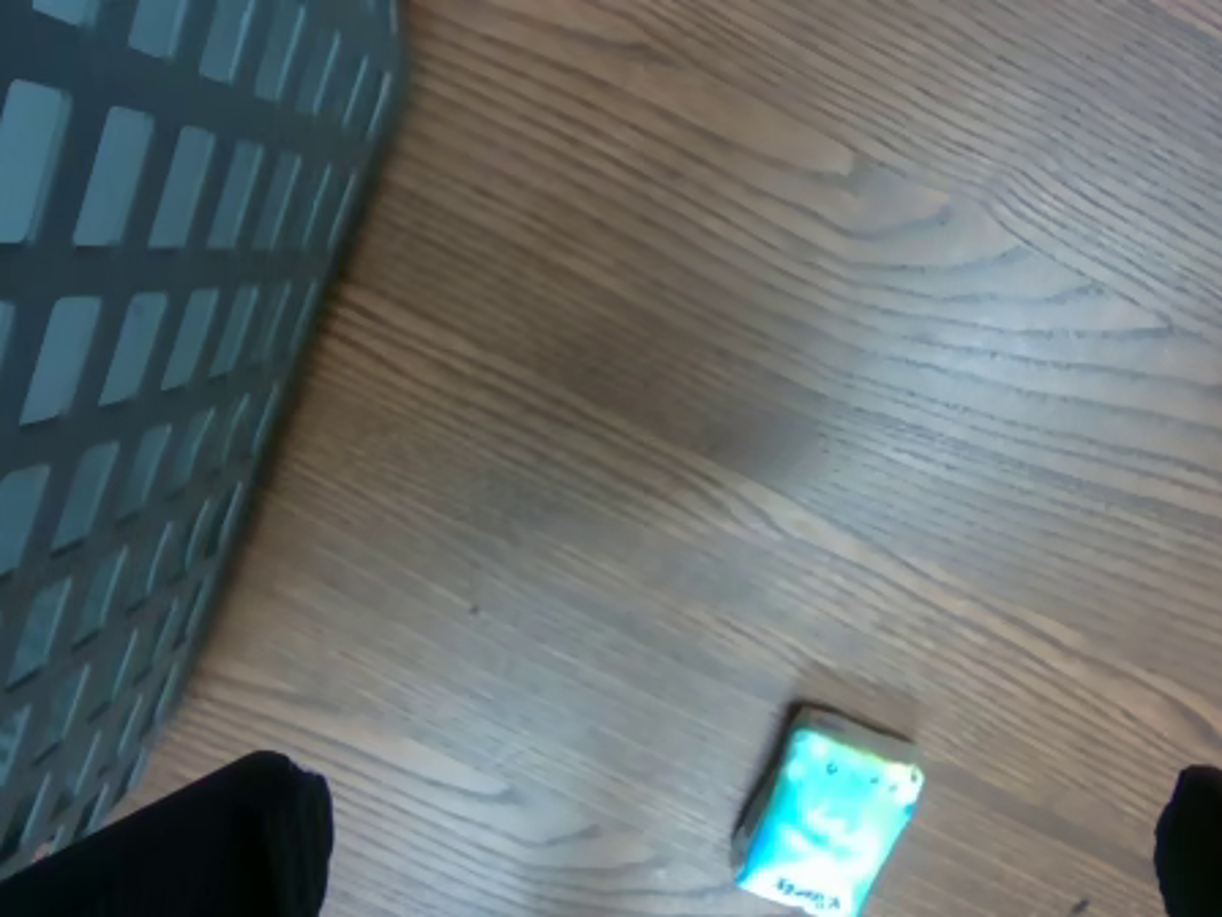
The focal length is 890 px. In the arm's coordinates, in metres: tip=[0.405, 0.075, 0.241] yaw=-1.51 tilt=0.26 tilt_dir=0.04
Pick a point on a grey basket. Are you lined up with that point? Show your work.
Grey basket: pixel (50, 328)
Where the gripper would land: (731, 455)
Gap right in the image ≈ -0.126 m
Gap up in the image ≈ 0.048 m
Image right, in the arm's axes = (cos(yaw), sin(yaw)) = (cos(-1.51), sin(-1.51)) = (0.061, -0.998)
Image up, in the arm's axes = (-sin(yaw), cos(yaw)) = (0.998, 0.061)
Move = gap right · image right + gap up · image up = -0.126 · (0.061, -0.998) + 0.048 · (0.998, 0.061) = (0.040, 0.129) m
Goal = tip + move = (0.405, 0.075) + (0.040, 0.129) = (0.445, 0.204) m
Length of the move = √(0.040² + 0.129²) = 0.135 m
Lined up (within 0.02 m)? 0.135 ≥ 0.02, so no
